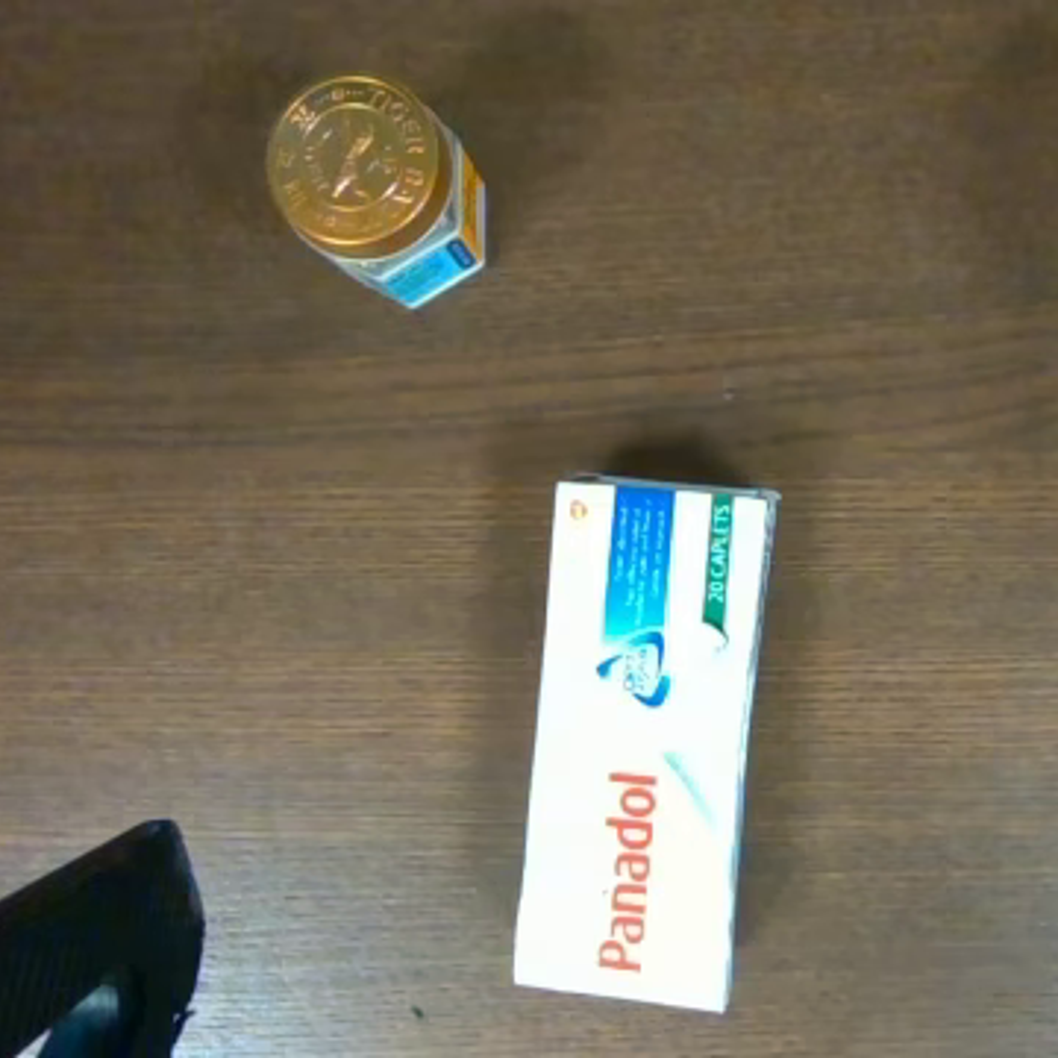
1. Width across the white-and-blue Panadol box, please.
4.8 cm
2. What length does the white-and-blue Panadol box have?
12.0 cm
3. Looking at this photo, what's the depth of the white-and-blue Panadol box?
22.1 cm
